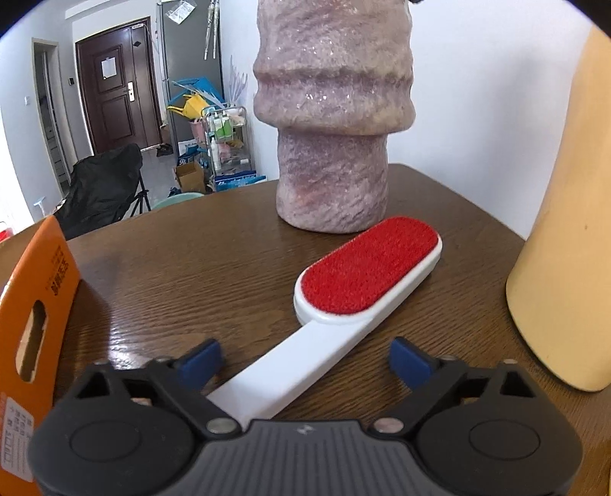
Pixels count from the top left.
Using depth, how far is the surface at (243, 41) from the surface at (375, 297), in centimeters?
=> Best guess: 184.4 cm.
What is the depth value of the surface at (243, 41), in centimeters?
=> 124.9 cm.
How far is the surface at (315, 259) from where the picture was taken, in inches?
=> The surface at (315, 259) sits about 8.9 in away.
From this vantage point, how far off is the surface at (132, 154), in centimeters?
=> Roughly 110.2 cm.
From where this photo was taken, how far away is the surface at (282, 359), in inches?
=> The depth is 5.2 in.
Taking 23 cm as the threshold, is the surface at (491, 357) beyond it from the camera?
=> No
